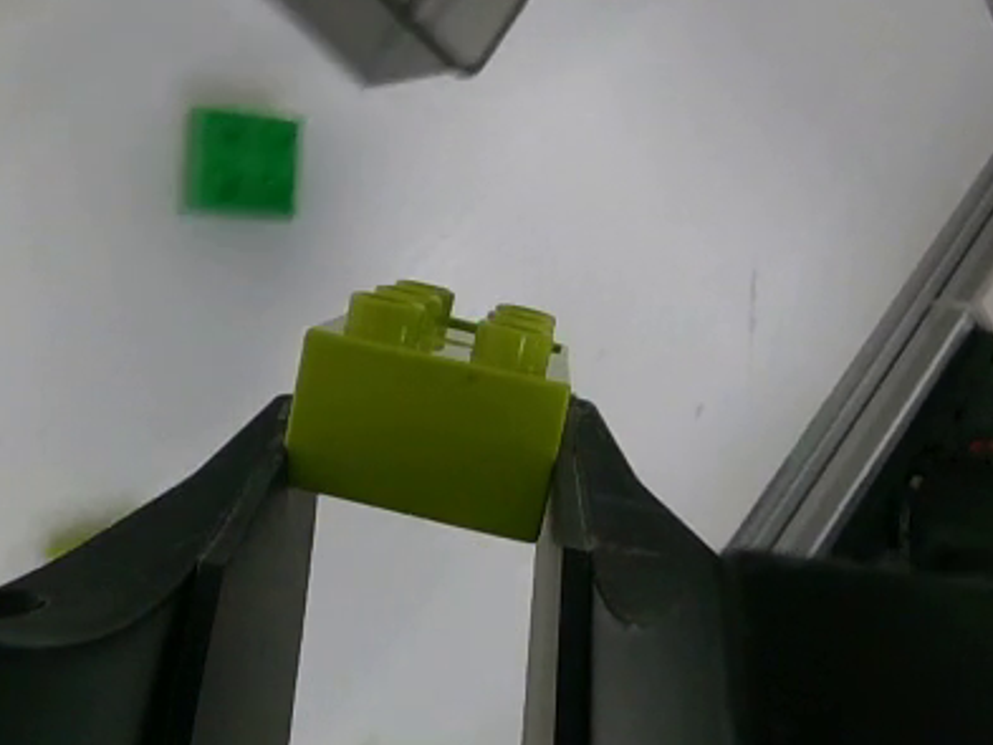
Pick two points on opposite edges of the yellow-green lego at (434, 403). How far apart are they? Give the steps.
Real size ≈ 3.4 cm
Opposite edges: (300, 372), (561, 433)
Size in the image = √((561 - 300)² + (433 - 372)²) = 268 px
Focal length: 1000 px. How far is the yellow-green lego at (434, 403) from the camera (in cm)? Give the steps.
Depth = focal length × real size / size in the image = 1000 × 3.4 / 268 = 12.7 cm
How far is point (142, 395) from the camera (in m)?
0.31
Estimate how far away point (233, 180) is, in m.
0.30
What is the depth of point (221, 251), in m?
0.31
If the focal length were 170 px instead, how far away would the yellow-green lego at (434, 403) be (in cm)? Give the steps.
Depth = focal length × real size / size in the image = 170 × 3.4 / 268 = 2.2 cm
